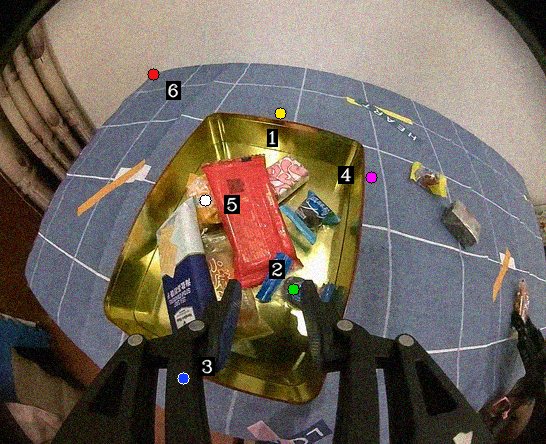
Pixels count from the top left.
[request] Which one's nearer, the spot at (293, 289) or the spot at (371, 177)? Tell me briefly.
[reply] The spot at (293, 289) sits closer.
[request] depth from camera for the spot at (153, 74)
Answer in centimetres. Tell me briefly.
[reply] It's 39.7 centimetres away.
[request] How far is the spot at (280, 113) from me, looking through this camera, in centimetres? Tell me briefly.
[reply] The depth is 28.1 centimetres.
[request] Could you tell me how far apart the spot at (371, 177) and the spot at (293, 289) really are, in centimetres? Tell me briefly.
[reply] Roughly 17.2 centimetres.
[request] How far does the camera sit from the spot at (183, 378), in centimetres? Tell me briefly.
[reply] About 4.9 centimetres from the camera.
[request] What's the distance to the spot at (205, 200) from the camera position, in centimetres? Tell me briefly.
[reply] Its depth is about 18.0 centimetres.
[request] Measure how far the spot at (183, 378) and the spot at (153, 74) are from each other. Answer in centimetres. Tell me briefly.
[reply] Roughly 67.7 centimetres in a straight line.
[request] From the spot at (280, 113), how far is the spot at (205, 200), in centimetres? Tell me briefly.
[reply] Around 19.6 centimetres, point to point.
